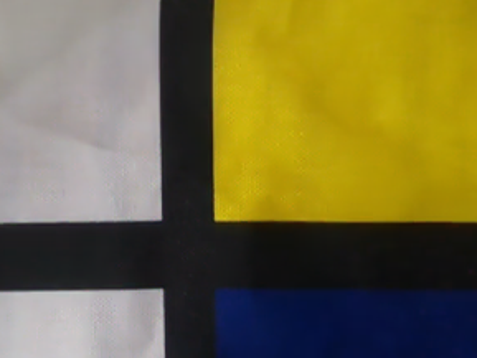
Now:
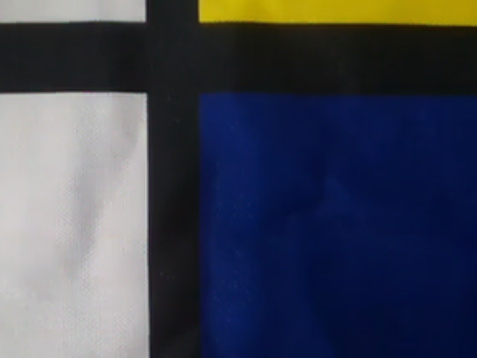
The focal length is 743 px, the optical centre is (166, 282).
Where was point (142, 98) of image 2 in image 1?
[159, 293]
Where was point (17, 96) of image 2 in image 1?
[36, 294]
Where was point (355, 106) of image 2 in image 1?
[369, 300]
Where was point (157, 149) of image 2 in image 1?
[174, 343]
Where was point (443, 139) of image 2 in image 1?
[456, 331]
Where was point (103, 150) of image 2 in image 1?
[121, 345]
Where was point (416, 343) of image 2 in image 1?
out of view
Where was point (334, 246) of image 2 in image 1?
out of view
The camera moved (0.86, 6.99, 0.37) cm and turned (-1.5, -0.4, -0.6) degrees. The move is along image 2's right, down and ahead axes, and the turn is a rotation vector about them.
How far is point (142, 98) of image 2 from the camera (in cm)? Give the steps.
Match in image 1: (159, 293)
Lens distortion: small
Without the rotation = (159, 293) rotated by (1.5, 0.4, 0.6) degrees = (164, 274)
Shift in y = 274 - 98 = 176 px
Pixels from centre = 274 - 282 = -8 px
Depth = (focal length * move down - pixels from centre * move ahead) / shift = (743 * 6.99 - (-8) * 0.37) / 176 = (5193.57 - (-2.96)) / 176 = 5196.53 / 176 = 29.5 cm
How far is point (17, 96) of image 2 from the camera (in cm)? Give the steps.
Match in image 1: (36, 294)
Lens distortion: small
Without the rotation = (36, 294) rotated by (1.5, 0.4, 0.6) degrees = (41, 273)
Shift in y = 273 - 96 = 177 px
Pixels from centre = 273 - 282 = -9 px
Depth = (focal length * move down - pixels from centre * move ahead) / shift = (743 * 6.99 - (-9) * 0.37) / 177 = (5193.57 - (-3.33)) / 177 = 5196.9 / 177 = 29.4 cm
